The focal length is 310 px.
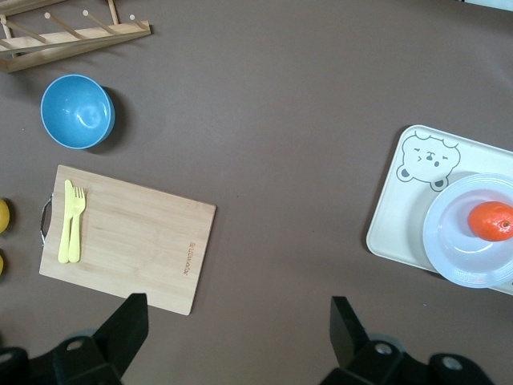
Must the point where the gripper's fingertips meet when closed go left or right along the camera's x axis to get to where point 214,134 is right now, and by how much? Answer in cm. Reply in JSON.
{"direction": "left", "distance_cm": 7.8}

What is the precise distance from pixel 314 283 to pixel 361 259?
108mm

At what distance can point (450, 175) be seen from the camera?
1.972 feet

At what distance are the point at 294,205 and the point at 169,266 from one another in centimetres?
28.5

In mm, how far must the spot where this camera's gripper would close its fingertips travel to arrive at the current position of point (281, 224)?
467

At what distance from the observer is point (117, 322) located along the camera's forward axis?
0.123 meters

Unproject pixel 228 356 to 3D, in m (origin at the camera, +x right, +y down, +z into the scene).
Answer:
(-0.065, 0.343, 0.663)

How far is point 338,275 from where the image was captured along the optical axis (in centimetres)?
63.3

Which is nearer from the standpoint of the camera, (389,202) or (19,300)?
(389,202)

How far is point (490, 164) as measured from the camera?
1.954 ft

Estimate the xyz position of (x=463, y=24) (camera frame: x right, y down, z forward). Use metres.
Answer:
(0.381, -0.319, 0.574)

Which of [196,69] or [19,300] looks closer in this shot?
[196,69]

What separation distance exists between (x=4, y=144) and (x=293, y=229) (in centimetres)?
61.9

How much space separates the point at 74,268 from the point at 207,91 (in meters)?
0.459

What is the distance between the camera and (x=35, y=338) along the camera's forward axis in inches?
26.69

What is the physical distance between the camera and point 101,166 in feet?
2.071

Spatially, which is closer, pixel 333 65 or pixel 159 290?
pixel 333 65

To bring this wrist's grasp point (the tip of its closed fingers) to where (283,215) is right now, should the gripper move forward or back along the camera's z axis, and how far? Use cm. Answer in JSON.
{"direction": "forward", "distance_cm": 46.1}

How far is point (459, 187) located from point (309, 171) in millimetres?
295

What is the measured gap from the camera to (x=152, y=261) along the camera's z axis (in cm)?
63.5

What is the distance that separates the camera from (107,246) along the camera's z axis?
2.084 ft

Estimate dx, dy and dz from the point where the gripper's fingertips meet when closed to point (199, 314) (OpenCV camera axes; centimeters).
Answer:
(-11.4, 18.7, 49.1)

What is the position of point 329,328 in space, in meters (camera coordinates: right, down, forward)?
(0.146, 0.276, 0.645)

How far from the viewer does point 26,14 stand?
607 mm

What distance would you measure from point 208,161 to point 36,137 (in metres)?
0.360
